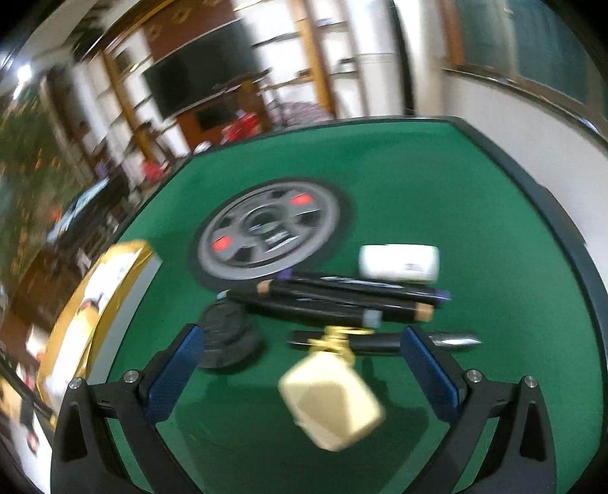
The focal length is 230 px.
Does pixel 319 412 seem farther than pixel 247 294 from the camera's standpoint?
No

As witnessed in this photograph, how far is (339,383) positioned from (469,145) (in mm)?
496

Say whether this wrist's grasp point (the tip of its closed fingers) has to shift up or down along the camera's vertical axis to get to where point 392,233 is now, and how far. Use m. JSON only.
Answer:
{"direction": "up", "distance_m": 0.061}

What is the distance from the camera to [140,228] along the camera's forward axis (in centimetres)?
41.9

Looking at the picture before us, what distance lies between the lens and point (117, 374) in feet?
0.60

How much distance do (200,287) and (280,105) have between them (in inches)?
63.14

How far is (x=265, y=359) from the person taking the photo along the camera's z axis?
0.18 meters

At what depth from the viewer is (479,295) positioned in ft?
0.53

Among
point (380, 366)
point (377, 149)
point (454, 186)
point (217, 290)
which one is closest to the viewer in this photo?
point (380, 366)

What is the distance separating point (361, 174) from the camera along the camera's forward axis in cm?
33.7

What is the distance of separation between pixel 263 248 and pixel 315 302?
4.35 inches

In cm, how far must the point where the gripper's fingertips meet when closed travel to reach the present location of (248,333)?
6.1

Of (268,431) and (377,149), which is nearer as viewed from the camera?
(268,431)

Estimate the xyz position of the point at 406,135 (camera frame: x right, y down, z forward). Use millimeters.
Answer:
(224, -262, 423)

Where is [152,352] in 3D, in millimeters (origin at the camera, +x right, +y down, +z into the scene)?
(-163, 105, 199)

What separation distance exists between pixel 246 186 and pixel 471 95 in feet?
5.55

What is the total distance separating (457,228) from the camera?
0.22 meters

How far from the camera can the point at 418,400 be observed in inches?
4.89

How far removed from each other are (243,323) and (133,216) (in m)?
0.52

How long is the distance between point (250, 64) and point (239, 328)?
2.21 m

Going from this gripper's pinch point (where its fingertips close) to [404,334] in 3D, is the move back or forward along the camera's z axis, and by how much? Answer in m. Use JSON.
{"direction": "back", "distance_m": 0.024}

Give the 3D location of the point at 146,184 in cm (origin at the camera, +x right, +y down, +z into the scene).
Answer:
(-186.7, -85.7, 224.8)

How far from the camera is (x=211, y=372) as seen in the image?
0.17 meters

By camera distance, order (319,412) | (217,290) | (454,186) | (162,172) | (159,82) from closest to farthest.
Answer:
(319,412) < (217,290) < (454,186) < (159,82) < (162,172)

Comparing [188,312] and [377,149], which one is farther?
[377,149]

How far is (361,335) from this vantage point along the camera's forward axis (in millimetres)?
154

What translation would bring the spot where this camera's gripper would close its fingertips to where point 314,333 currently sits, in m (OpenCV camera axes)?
(0.008, 0.021, 0.040)
